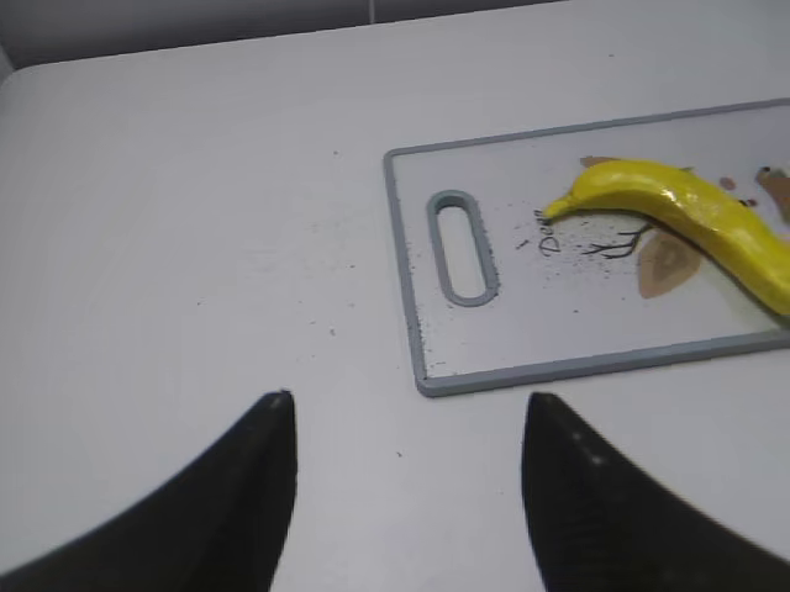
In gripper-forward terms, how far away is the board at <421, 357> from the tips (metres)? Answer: 0.245
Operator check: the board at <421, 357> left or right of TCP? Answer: right
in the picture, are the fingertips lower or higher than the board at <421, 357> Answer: lower
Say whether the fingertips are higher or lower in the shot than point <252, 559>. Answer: higher
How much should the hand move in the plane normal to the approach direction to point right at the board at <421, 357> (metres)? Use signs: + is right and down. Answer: [0.011, 0.111]
